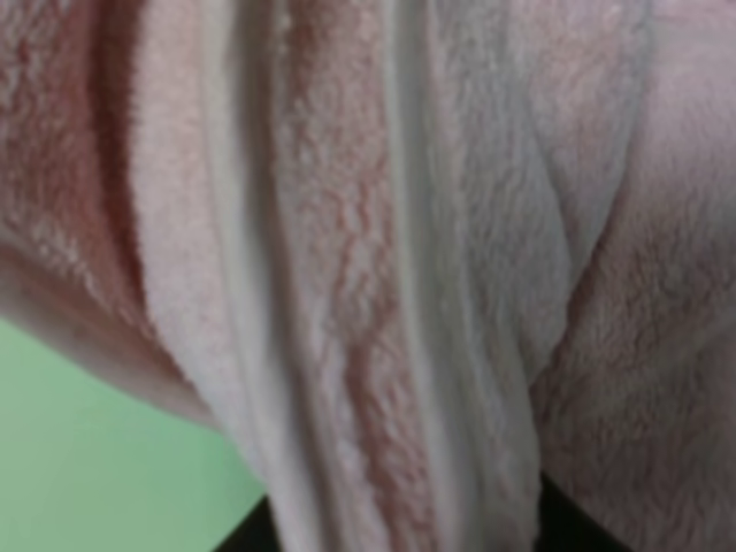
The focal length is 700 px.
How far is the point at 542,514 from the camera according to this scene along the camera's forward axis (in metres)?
0.085

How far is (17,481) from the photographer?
7.75 inches

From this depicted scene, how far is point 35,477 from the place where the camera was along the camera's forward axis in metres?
0.197

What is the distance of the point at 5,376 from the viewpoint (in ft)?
0.624

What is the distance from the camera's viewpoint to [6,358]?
0.621 feet

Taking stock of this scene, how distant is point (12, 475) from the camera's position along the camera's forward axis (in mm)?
196

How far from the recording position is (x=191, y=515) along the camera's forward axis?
19.9cm
